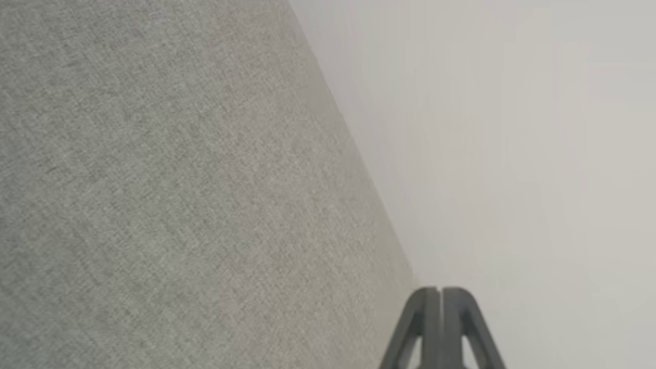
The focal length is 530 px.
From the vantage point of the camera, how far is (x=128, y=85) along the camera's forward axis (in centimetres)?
23.8

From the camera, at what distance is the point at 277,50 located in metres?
0.380

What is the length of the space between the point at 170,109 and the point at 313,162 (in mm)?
129

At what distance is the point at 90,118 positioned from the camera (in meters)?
0.216

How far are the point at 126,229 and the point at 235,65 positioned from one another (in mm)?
137

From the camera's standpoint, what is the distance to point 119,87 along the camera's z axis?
234 mm

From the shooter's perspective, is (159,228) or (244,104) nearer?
(159,228)

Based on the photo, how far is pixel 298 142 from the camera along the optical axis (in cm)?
35.8

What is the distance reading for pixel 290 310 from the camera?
0.281 m

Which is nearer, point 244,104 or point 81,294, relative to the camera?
point 81,294

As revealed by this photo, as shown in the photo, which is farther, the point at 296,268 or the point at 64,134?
the point at 296,268

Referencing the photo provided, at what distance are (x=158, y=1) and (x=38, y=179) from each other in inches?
4.69

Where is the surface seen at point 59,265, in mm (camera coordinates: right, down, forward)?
(-84, 26, 188)

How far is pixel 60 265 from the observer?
0.618 feet

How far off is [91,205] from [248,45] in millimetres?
170

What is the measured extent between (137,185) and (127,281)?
38 millimetres

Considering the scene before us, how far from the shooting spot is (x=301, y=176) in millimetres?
346

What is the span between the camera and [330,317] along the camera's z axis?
314 mm

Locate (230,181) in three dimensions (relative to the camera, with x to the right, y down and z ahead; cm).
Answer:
(-4.6, -0.1, 27.6)

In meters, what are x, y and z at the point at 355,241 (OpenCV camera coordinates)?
(0.019, 0.041, 0.382)

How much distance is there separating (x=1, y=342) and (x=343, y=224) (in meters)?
0.232
